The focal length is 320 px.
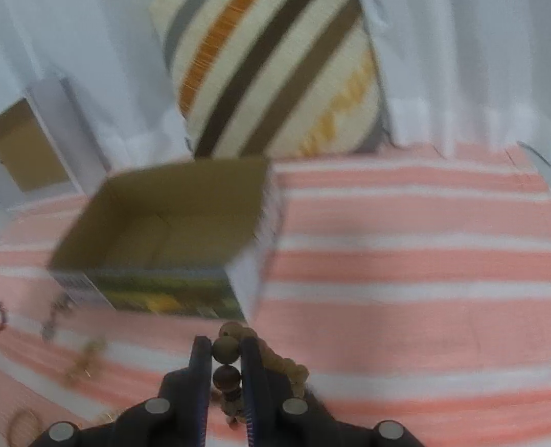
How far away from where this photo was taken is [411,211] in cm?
41.6

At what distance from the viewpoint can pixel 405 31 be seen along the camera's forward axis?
42.9 cm

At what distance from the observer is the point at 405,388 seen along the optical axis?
0.235m

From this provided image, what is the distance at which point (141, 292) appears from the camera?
1.028ft

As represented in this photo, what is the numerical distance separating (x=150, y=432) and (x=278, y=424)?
32 mm

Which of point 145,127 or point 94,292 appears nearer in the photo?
point 94,292

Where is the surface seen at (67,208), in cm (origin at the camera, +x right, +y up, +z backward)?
(-49.7, 5.0, -64.0)

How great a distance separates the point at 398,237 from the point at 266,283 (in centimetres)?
18.0

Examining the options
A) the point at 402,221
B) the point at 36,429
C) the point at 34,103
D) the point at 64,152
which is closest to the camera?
the point at 36,429

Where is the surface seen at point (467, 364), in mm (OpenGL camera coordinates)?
(190, -124, -236)

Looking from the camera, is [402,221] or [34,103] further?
[34,103]

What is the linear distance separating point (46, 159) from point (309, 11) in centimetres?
79.5

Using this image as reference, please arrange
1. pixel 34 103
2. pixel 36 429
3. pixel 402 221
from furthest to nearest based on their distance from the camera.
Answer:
pixel 34 103
pixel 402 221
pixel 36 429

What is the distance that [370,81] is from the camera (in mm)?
489

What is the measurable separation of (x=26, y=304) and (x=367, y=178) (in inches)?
24.32

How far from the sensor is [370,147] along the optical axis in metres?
0.544

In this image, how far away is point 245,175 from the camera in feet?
1.406

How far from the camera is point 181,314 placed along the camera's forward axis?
330 mm

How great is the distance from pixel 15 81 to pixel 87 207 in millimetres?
569

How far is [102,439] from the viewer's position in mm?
54

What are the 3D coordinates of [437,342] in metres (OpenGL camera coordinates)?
(0.164, -0.109, -0.263)

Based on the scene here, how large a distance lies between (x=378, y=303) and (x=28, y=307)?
0.527 meters

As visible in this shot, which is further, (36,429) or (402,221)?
(402,221)
